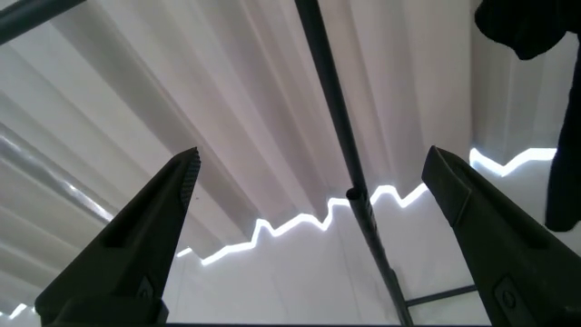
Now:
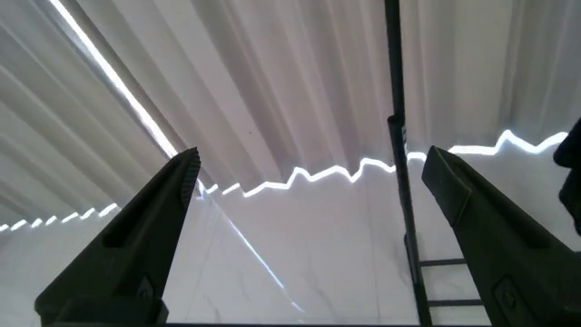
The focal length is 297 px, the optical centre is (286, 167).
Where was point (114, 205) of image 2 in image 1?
hidden
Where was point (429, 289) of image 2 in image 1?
out of view
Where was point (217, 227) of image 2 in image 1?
[178, 296]
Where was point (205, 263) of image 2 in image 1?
out of view
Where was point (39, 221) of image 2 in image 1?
out of view
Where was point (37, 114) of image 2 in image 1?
out of view
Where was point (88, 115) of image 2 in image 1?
out of view
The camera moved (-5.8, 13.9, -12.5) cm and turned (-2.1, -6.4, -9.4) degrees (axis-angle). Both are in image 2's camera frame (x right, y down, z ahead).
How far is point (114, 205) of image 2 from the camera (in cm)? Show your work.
In image 1: hidden, so can't triangulate
Depth by eye: about 183.2 cm
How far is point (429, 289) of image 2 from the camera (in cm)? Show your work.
In image 1: out of view, so can't triangulate
Depth by eye: about 100.4 cm
